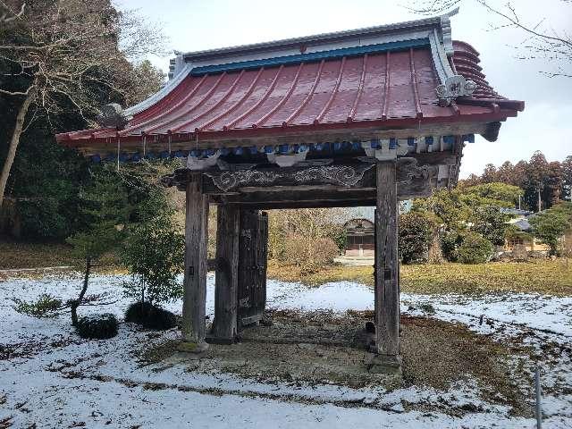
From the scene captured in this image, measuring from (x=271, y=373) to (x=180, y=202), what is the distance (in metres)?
20.7

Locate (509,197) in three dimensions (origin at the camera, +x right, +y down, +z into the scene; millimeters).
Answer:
(17748, -1382, 32750)

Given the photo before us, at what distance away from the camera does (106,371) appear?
543 cm

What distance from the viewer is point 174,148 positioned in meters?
5.31

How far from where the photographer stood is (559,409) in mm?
4172

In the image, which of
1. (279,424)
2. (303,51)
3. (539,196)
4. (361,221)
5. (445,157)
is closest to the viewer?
(279,424)

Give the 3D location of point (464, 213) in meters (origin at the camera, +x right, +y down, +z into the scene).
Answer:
(9.79, -0.07, 22.67)

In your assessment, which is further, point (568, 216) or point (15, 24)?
point (568, 216)

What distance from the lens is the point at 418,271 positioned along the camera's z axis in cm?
1883

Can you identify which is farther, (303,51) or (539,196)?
(539,196)

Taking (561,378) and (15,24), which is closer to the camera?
(561,378)

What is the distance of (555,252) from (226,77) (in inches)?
970

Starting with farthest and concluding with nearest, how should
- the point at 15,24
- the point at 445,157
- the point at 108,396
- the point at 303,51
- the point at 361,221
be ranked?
1. the point at 361,221
2. the point at 15,24
3. the point at 303,51
4. the point at 445,157
5. the point at 108,396

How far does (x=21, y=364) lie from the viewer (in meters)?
5.78

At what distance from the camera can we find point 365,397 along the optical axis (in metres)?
4.38

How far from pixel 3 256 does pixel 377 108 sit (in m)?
19.7

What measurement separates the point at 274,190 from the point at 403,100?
218 cm

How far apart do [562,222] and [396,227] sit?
23481 mm

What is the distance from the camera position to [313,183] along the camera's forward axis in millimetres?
5449

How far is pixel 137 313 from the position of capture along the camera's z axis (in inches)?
331

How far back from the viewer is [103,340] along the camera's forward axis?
23.6ft

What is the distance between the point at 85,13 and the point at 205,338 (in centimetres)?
1403

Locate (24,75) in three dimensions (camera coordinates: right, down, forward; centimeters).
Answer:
(-1105, -588, 1747)
